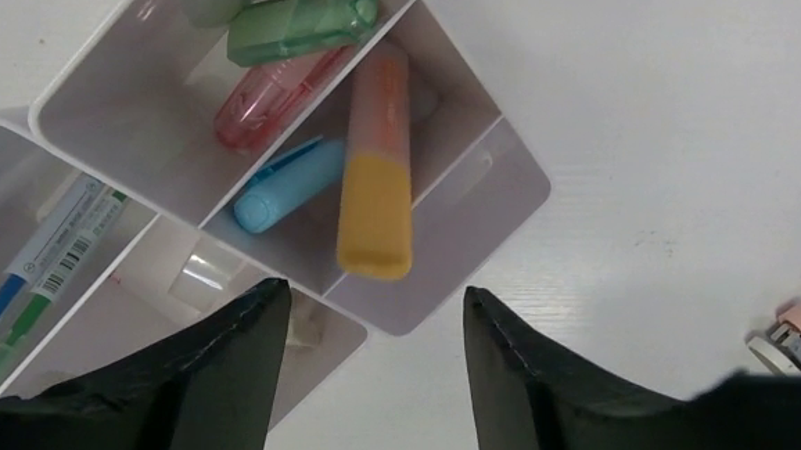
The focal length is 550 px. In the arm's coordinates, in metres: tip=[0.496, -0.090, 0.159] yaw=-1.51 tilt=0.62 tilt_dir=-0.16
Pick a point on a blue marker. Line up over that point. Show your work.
Blue marker: at (51, 236)
Spot straight below the gripper: (343, 192)
Offset right in the image ≈ -0.109 m
Offset up in the image ≈ 0.002 m
Image right, in the arm's axes = (cos(yaw), sin(yaw)) = (cos(-1.51), sin(-1.51)) = (0.061, -0.998)
Image up, in the arm's axes = (-sin(yaw), cos(yaw)) = (0.998, 0.061)
Move = offset right × image right + offset up × image up = -0.109 × (0.061, -0.998) + 0.002 × (0.998, 0.061) = (-0.005, 0.109) m
Target = tip + move = (0.496, -0.090) + (-0.005, 0.109) = (0.491, 0.019) m
Distance to move = √((-0.005)² + 0.109²) = 0.109 m
Lined up before the move (within 0.02 m)? 0.109 ≥ 0.02, so no
